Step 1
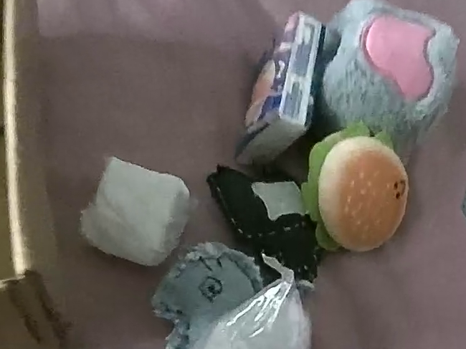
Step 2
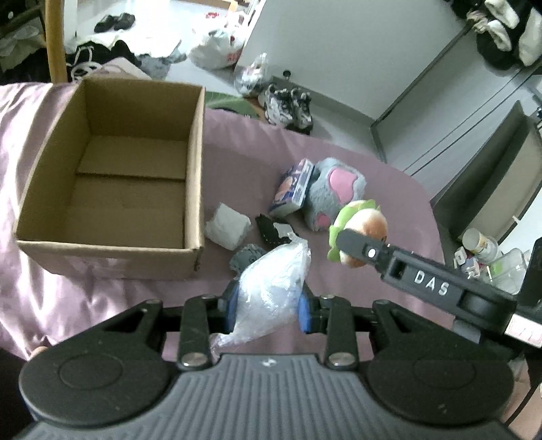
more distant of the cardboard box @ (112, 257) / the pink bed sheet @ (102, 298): The pink bed sheet.
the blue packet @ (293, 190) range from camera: 28.9 centimetres.
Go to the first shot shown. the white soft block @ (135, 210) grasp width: 4.2 centimetres.
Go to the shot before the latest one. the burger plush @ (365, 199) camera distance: 23.7 centimetres.
